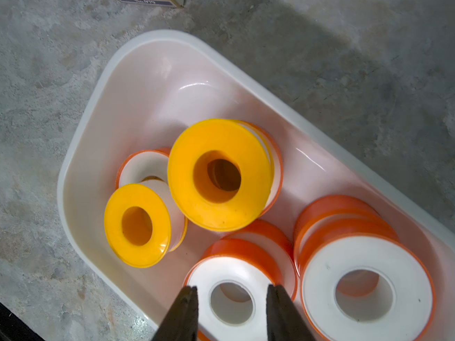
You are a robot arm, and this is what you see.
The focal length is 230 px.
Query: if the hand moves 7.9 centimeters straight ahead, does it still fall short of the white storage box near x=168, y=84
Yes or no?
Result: Yes
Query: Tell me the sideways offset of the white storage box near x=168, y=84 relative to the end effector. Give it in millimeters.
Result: Left 49 millimeters
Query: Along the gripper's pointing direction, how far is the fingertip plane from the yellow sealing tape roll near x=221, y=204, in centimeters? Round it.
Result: 5 centimeters
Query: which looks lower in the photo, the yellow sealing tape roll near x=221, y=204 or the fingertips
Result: The fingertips
